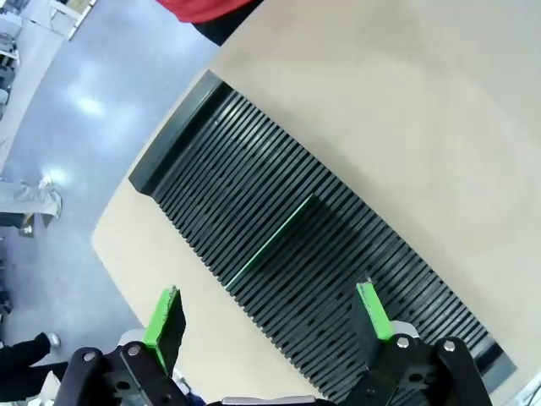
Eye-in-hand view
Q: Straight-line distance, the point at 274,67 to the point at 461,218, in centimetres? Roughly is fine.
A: Roughly 29 centimeters
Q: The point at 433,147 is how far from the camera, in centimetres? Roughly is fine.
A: Roughly 30 centimeters
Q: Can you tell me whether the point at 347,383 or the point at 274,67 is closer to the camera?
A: The point at 347,383
